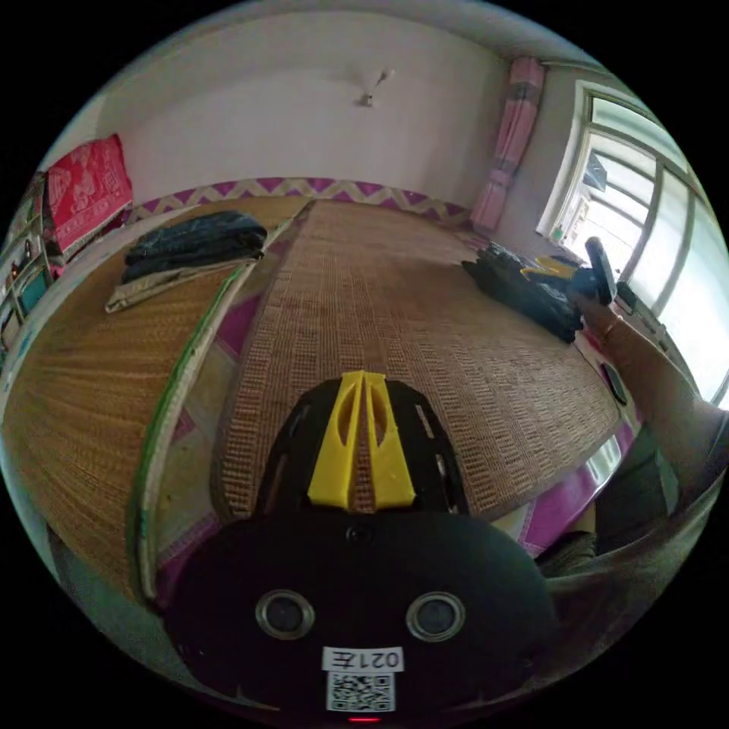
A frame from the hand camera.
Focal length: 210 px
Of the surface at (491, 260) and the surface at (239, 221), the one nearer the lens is the surface at (239, 221).
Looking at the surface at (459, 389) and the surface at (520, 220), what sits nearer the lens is the surface at (459, 389).
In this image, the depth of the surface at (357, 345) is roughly 36 cm.
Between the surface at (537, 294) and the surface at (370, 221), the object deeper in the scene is the surface at (370, 221).
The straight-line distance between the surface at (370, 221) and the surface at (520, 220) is 140 cm.
